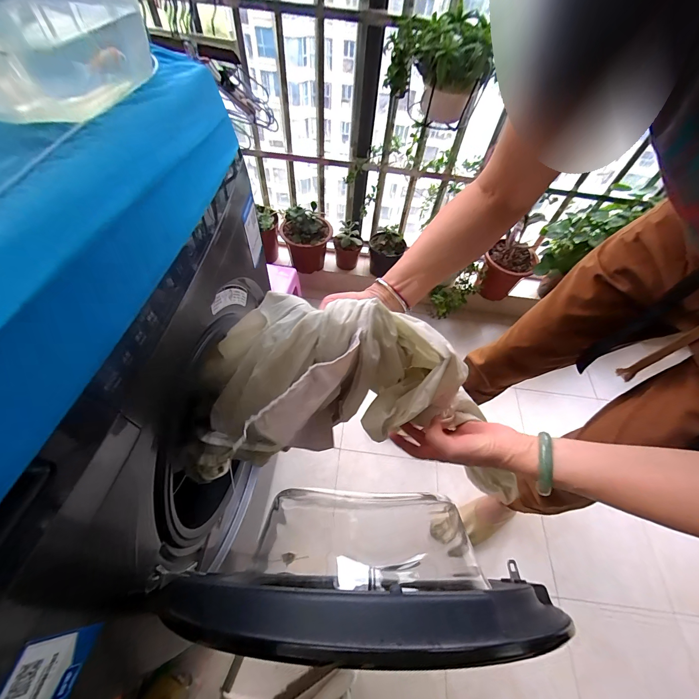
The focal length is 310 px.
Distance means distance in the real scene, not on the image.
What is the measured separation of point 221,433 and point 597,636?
1.017 metres

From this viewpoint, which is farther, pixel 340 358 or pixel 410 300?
pixel 410 300

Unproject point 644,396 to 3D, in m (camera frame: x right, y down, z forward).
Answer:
(0.437, 0.070, 0.462)

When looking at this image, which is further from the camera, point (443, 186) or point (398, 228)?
point (398, 228)

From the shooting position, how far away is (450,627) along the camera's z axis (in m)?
0.233

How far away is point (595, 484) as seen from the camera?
0.990 ft

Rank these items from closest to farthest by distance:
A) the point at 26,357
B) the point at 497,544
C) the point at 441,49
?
the point at 26,357 < the point at 441,49 < the point at 497,544

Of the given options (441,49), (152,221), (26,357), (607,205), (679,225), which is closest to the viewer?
(26,357)

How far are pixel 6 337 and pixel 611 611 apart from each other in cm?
123.2

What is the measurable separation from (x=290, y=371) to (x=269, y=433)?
7.6cm

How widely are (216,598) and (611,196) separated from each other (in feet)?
4.628

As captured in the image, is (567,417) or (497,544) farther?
(567,417)

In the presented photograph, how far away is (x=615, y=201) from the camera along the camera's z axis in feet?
3.397

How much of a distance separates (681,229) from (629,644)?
955 mm

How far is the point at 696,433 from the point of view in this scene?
0.377 metres

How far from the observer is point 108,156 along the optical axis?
0.238m

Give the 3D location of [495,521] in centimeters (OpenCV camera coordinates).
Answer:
(39.0, 46.0, 83.5)

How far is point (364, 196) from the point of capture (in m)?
1.079

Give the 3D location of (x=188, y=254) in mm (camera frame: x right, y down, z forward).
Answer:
(-156, -92, 302)

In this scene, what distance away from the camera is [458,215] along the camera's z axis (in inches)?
15.65

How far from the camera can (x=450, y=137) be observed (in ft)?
3.131

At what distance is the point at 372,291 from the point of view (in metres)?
0.427

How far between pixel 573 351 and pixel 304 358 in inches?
19.21
